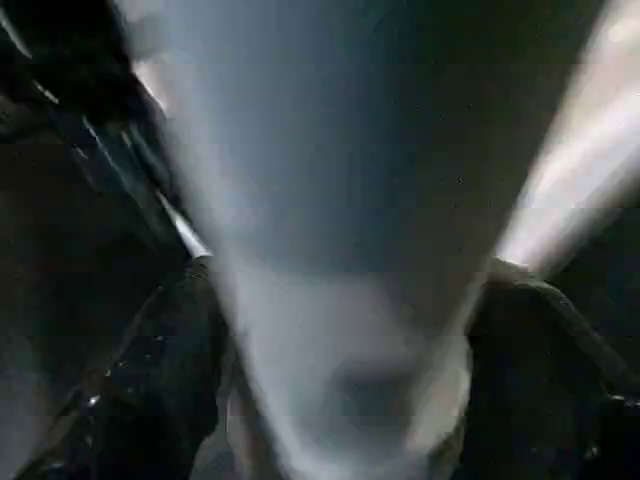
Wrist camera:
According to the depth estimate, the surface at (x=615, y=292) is 18.1 cm from the camera.
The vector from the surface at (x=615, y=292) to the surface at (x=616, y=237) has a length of 3.5 cm.
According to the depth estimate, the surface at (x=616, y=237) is 20.0 cm from the camera.
